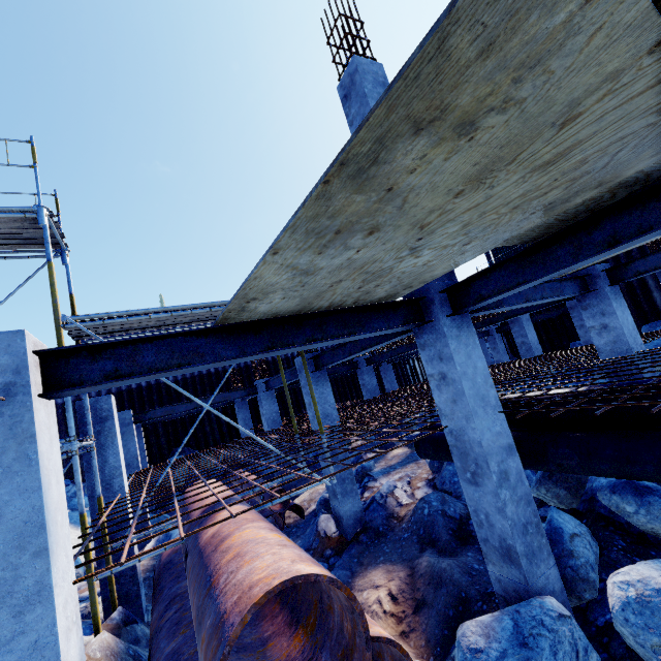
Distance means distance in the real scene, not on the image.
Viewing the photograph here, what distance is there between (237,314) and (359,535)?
293 inches

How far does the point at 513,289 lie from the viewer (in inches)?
149

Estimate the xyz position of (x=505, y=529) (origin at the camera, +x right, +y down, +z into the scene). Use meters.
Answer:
(2.23, 2.54, 4.22)

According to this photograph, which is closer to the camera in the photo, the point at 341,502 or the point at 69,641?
the point at 69,641

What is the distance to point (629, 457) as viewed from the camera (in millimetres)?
4648

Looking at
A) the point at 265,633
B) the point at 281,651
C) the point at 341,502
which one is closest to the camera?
the point at 281,651

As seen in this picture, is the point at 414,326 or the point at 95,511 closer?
the point at 414,326

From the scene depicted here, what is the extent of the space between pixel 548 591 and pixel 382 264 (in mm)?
4666

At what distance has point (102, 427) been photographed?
21.9 ft

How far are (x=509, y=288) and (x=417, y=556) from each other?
5790mm

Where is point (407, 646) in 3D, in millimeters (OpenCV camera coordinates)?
(1236, 5068, 5309)

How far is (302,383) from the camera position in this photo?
366 inches

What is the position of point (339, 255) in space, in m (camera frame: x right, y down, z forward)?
(0.06, -0.55, 2.43)

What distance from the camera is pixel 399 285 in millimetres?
3770

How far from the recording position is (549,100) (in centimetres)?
139

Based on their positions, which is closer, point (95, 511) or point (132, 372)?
point (132, 372)

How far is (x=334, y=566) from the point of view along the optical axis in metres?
7.60

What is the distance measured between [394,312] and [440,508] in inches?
205

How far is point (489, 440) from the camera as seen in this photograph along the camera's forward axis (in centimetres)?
441

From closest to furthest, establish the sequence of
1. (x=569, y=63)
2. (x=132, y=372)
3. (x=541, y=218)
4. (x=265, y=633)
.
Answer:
1. (x=569, y=63)
2. (x=541, y=218)
3. (x=132, y=372)
4. (x=265, y=633)

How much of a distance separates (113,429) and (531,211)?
25.8ft

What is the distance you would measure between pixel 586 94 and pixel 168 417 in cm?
1813

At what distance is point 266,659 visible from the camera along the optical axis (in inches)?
140
